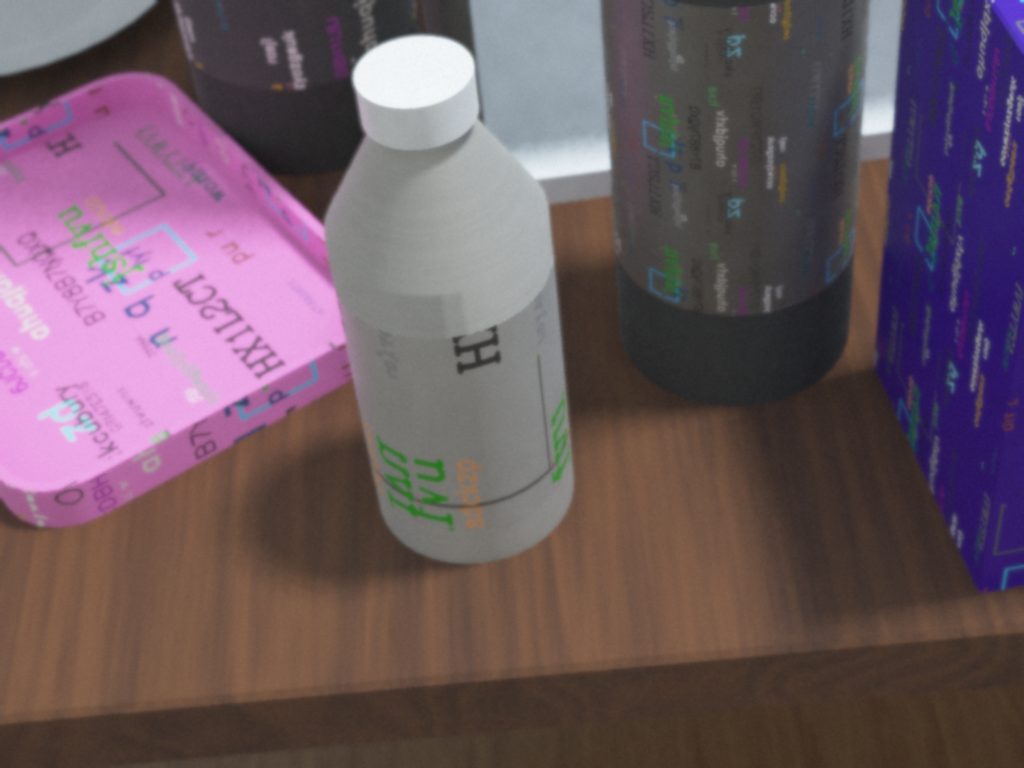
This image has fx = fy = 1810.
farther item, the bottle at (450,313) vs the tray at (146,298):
tray
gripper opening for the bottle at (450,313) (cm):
5.9
